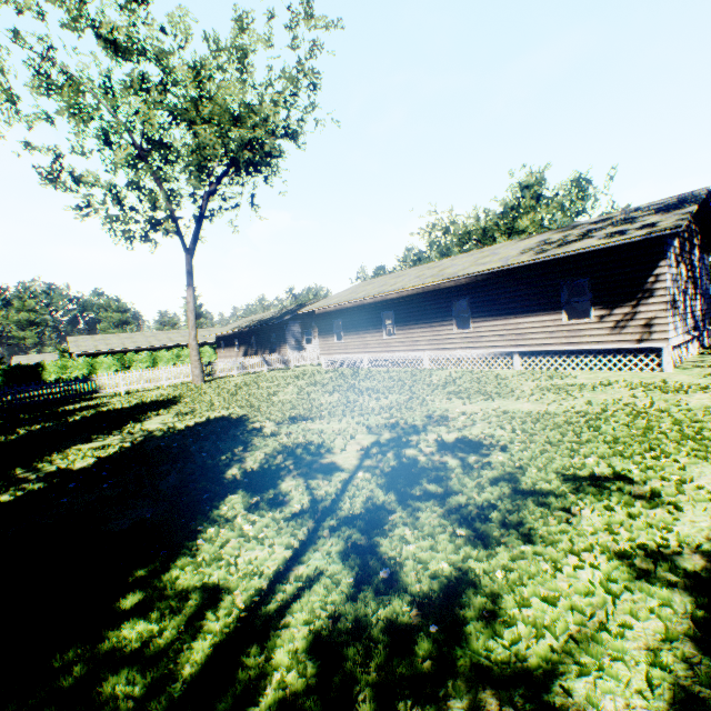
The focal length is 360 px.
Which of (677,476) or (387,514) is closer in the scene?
(387,514)

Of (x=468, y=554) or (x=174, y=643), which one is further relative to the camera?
(x=468, y=554)

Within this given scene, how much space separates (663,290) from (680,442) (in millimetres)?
8350

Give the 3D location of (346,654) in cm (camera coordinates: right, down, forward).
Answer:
(-6, 202, 240)

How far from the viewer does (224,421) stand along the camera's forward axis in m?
10.9

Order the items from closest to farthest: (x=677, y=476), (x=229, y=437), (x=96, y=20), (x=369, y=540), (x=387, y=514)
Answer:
(x=369, y=540)
(x=387, y=514)
(x=677, y=476)
(x=229, y=437)
(x=96, y=20)

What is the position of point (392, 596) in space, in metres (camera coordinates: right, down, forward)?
(0.30, 1.94, 2.86)

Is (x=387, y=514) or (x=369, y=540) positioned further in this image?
(x=387, y=514)

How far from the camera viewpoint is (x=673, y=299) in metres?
12.1

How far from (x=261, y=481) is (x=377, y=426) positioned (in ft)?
11.7

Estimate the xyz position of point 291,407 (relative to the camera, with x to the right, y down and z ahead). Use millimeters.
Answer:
(-2163, 1749, 12039)

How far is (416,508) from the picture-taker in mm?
4352

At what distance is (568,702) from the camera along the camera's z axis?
2004 mm

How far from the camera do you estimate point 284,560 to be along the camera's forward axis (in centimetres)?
355

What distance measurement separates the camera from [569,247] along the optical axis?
12766mm

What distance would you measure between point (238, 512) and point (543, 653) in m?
3.67

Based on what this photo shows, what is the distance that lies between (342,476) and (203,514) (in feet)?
6.89

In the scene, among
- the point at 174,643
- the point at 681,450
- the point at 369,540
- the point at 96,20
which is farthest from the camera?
the point at 96,20

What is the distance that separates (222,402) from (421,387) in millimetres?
7750

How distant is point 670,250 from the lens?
468 inches

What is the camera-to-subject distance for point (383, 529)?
3916mm

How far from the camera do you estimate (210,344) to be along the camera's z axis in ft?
178

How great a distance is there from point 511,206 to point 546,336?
3302 cm
